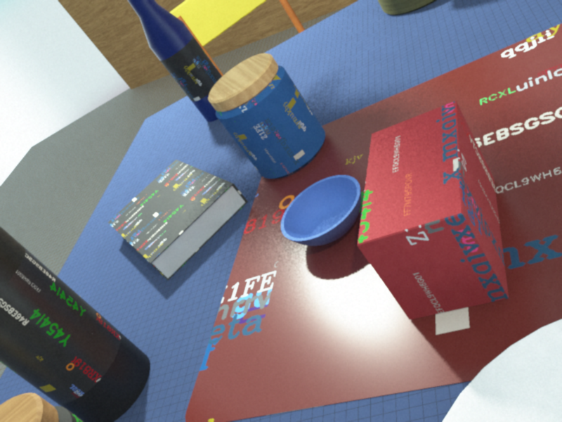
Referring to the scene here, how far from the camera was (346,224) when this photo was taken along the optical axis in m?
0.476

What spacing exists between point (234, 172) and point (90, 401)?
0.327 meters

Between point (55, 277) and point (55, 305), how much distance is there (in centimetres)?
2.8

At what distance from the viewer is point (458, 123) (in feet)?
1.280

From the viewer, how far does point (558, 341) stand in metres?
0.305

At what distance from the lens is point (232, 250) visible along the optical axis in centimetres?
58.4

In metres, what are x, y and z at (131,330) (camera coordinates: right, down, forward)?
(-0.149, 0.119, 0.581)

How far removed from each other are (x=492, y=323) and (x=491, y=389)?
5.7cm

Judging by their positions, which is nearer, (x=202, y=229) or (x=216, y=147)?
(x=202, y=229)

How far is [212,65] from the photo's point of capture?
33.80 inches

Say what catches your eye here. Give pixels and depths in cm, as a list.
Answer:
- jar [268,117]: 58.3 cm
- bowl [322,211]: 53.3 cm
- box [432,216]: 33.4 cm
- book [177,215]: 64.4 cm

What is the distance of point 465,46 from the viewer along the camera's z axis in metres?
0.620

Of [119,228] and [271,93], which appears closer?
[271,93]

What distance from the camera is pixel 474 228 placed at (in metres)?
0.337

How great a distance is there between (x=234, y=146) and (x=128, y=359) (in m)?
0.353

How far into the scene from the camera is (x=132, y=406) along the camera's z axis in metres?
0.492

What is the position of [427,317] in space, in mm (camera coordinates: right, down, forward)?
(97, 70, 385)

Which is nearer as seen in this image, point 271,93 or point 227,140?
point 271,93
